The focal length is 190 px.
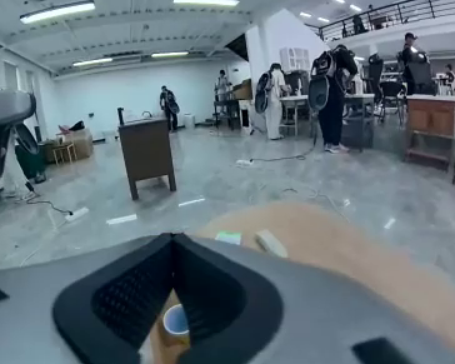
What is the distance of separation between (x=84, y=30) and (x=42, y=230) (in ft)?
13.24

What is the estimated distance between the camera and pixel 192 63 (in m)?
4.75

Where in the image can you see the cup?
[177, 321]

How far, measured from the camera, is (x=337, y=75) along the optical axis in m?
2.18

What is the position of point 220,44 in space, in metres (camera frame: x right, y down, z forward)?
(0.012, -3.965, 4.610)

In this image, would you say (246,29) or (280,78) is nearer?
(280,78)

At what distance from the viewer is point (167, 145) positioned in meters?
1.70

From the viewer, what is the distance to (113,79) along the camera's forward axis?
4.00 meters

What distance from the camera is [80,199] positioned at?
1.68 meters

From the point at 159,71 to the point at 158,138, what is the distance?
4.13 metres

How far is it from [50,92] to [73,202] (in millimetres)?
4675

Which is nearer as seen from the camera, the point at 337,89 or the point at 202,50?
the point at 337,89

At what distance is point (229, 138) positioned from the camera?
13.725ft

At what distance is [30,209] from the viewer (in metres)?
1.35

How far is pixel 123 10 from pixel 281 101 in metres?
3.64

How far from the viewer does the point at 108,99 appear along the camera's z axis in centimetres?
415.4

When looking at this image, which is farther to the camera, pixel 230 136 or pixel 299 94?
pixel 230 136

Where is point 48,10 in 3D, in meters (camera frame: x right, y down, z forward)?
(-2.312, -2.285, 1.056)
